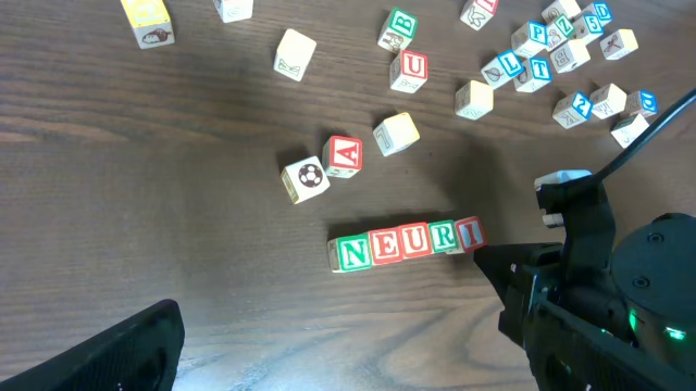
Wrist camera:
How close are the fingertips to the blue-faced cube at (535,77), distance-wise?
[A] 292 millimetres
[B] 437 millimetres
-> [B] 437 millimetres
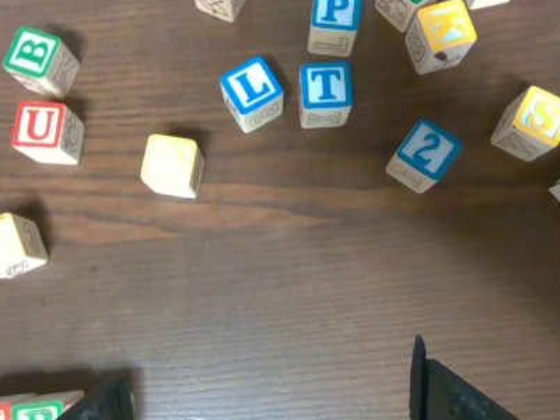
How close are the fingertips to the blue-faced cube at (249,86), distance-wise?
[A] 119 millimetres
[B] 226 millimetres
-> [B] 226 millimetres
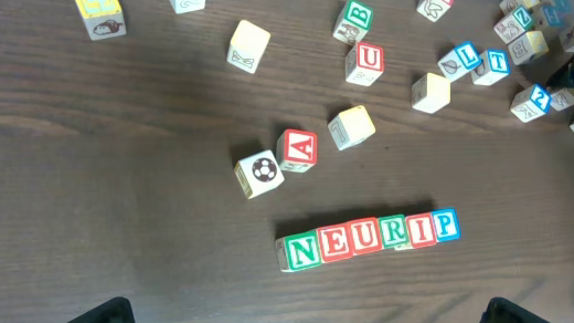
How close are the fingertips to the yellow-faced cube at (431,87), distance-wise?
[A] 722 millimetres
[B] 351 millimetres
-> [B] 351 millimetres
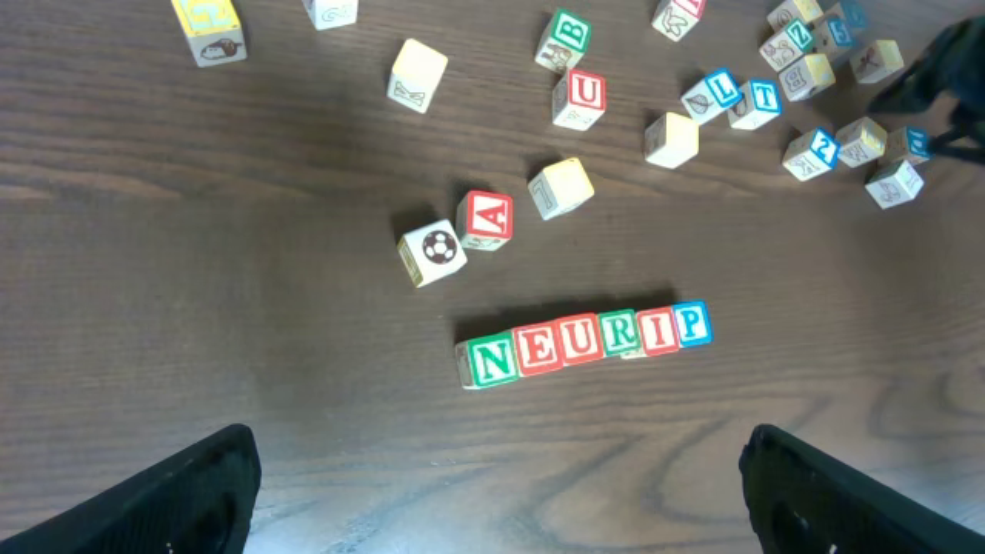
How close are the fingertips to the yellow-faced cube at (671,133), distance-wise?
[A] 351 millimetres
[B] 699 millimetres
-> [A] 351 millimetres
